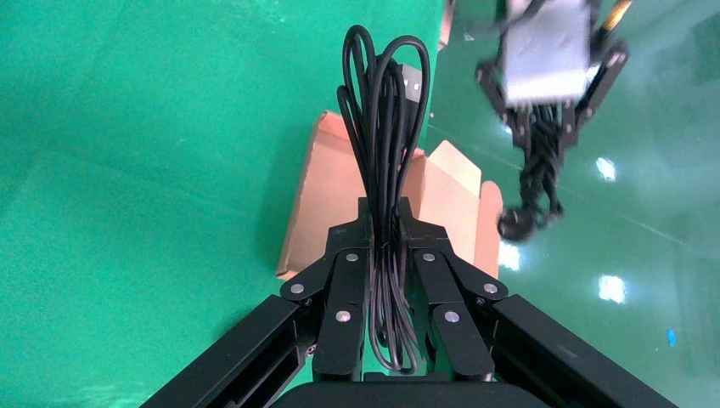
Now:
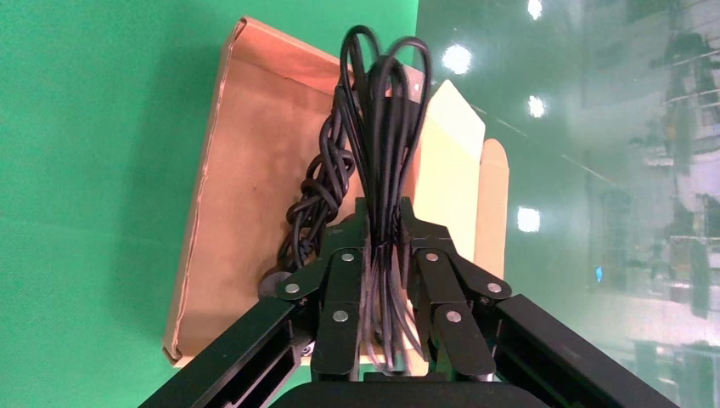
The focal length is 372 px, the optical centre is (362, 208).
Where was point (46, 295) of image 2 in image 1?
[230, 239]
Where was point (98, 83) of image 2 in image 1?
[258, 143]
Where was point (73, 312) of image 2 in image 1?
[239, 249]
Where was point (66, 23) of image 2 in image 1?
[247, 116]
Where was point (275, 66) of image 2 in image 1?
[342, 133]
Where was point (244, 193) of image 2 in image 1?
[322, 201]
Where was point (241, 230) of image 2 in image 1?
[320, 221]
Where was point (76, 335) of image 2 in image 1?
[240, 261]
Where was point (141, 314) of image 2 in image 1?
[268, 257]
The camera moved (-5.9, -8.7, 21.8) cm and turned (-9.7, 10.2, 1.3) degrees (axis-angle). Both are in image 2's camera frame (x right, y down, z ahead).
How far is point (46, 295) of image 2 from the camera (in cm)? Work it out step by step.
Same point in image 1: (230, 239)
Lens distortion: small
With the camera's turn undone = (230, 239) rotated by (9.7, -10.2, -1.3) degrees = (150, 180)
Shift in y = 180 − 295 = -115 px
Pixels from centre = 180 − 208 = -28 px
Depth = (focal length × move down − pixels from centre × move ahead) / shift = (372 × (-8.7) − (-28) × 21.8) / (-115) = (-3236.4 − (-610.4)) / (-115) = -2626 / (-115) = 22.8 cm
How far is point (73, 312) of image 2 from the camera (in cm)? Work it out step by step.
Same point in image 1: (239, 249)
Lens distortion: small
With the camera's turn undone = (239, 249) rotated by (9.7, -10.2, -1.3) degrees = (161, 190)
Shift in y = 190 − 312 = -122 px
Pixels from centre = 190 − 208 = -18 px
Depth = (focal length × move down − pixels from centre × move ahead) / shift = (372 × (-8.7) − (-18) × 21.8) / (-122) = (-3236.4 − (-392.4)) / (-122) = -2844 / (-122) = 23.3 cm
